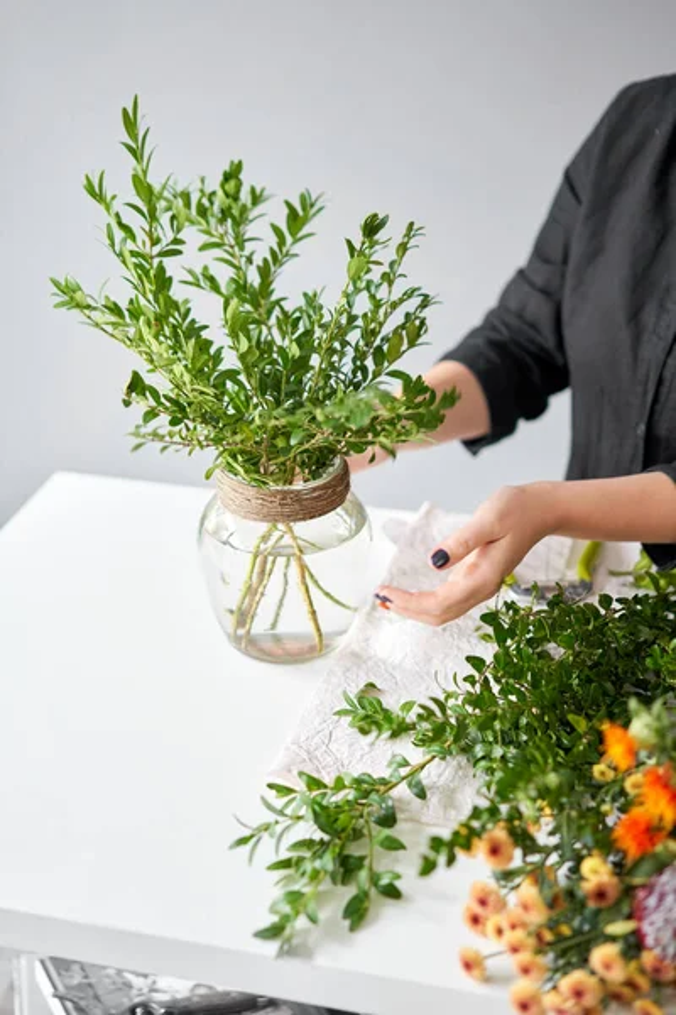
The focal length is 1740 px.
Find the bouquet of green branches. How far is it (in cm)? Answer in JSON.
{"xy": [266, 337], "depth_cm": 153.1}
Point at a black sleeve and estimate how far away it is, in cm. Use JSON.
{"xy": [531, 317], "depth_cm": 214.2}
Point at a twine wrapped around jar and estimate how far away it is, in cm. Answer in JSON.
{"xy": [284, 496], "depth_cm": 153.0}
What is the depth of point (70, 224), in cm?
290.5
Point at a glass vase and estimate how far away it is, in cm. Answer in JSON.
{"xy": [286, 569], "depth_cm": 158.9}
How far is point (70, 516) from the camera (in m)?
1.92
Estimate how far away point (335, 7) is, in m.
2.64
